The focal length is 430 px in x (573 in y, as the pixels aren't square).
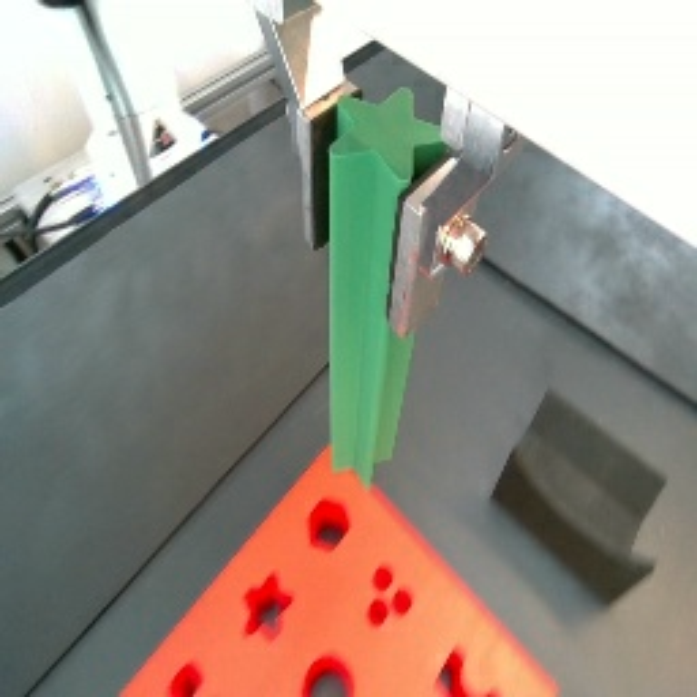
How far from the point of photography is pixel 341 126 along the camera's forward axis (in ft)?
0.43

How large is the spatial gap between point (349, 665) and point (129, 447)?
9.51 inches

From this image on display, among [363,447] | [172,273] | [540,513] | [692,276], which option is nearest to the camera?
[363,447]

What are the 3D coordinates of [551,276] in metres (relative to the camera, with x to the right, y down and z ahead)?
(0.272, -0.073, 0.546)

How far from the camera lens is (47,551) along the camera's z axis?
1.173 ft

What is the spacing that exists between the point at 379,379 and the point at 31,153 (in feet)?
2.88

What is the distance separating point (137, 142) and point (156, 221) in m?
0.15

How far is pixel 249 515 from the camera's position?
426 millimetres

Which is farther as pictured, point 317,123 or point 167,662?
point 167,662

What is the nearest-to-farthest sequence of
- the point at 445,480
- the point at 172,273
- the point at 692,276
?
the point at 172,273
the point at 445,480
the point at 692,276

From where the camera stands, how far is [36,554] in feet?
1.16

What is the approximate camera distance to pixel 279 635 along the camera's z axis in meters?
0.33

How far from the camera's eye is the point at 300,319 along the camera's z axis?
0.49 metres

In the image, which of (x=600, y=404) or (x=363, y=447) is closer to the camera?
(x=363, y=447)

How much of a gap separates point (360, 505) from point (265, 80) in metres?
0.84

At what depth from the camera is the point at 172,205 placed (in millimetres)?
416

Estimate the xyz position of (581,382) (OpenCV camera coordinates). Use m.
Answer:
(0.284, 0.027, 0.499)

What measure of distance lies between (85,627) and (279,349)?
0.26 m

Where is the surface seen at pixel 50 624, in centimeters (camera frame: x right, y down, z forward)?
(-24.6, 17.4, 35.8)

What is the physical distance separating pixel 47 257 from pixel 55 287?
0.02 m

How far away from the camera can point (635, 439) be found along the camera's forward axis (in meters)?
0.46

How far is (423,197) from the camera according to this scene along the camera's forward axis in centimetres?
11.3

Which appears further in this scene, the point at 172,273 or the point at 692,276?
the point at 692,276
